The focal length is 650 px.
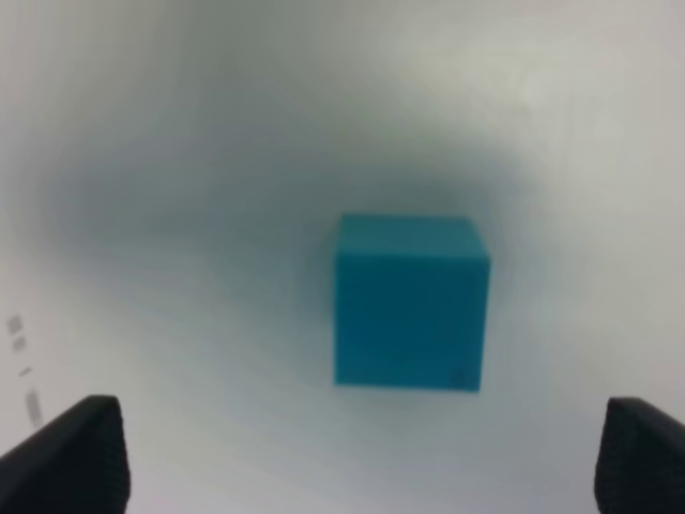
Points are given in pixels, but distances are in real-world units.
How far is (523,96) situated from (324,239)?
75 millimetres

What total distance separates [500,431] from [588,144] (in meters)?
0.100

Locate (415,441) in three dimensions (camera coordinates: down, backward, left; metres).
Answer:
(0.063, -0.227, -0.024)

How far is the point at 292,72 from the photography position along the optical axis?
19.5cm

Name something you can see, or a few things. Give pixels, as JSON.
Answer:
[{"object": "cyan cube", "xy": [409, 305]}]

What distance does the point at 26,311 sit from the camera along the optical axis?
212 millimetres

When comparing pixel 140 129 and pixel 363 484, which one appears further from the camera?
pixel 363 484

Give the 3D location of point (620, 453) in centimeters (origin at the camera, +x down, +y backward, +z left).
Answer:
(3.3, -11.3, -4.7)

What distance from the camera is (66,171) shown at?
0.204m

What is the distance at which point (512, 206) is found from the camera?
20.7cm

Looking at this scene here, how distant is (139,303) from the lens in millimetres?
211

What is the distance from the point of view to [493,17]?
0.621 feet

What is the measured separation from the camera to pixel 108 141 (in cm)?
20.1

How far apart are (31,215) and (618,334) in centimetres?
19.4

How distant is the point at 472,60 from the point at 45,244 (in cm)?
14.5

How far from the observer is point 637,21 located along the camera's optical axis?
189mm
